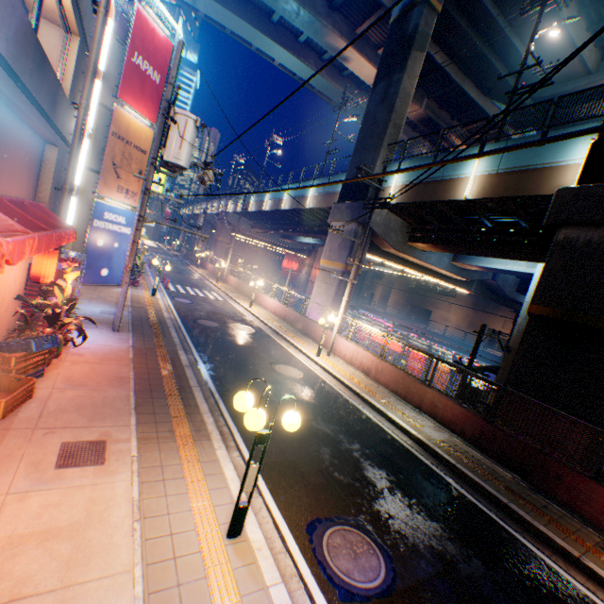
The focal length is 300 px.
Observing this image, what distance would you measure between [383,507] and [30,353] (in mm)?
8065

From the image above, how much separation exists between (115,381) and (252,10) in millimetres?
33116

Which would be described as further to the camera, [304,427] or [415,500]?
[304,427]

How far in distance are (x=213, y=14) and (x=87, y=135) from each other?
79.9 ft

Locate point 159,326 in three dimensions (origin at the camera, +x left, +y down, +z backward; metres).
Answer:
(6.07, 1.03, -12.90)

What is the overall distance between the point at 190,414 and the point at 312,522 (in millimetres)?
3564

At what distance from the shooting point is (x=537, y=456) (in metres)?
8.48

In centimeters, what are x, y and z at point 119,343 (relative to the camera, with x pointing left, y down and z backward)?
(599, 138, -991)

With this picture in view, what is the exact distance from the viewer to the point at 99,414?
6.21 metres

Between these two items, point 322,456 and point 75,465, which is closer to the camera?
point 75,465

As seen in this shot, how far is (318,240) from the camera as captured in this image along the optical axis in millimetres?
40969

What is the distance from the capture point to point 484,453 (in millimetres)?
9578

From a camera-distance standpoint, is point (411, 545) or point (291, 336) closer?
point (411, 545)

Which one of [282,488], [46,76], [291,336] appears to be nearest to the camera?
[282,488]

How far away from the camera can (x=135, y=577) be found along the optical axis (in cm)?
356

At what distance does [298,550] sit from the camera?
4730 millimetres

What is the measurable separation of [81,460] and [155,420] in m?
1.63

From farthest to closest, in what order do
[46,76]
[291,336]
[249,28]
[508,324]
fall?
[508,324] > [249,28] > [291,336] > [46,76]

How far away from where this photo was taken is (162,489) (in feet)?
16.0

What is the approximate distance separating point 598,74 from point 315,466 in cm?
3397

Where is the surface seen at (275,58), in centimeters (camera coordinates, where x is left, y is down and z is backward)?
(264, -2396, -2966)

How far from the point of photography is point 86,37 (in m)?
8.85

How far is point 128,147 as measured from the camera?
15.8 m
